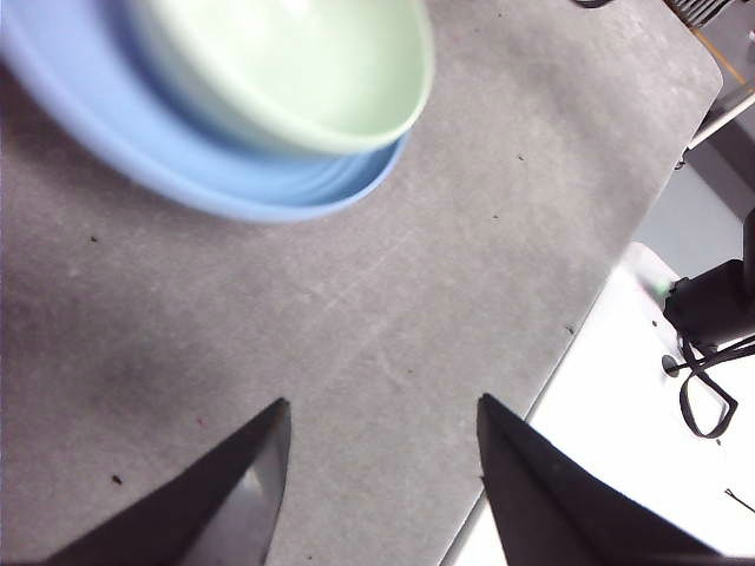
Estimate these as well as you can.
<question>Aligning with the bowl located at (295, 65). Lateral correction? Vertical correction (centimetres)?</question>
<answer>5.8 cm left, 8.1 cm up</answer>
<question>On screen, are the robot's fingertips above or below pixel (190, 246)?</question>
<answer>below</answer>
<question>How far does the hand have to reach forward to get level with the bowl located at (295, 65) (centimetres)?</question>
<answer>approx. 25.6 cm</answer>
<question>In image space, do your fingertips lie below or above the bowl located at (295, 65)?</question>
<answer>below</answer>
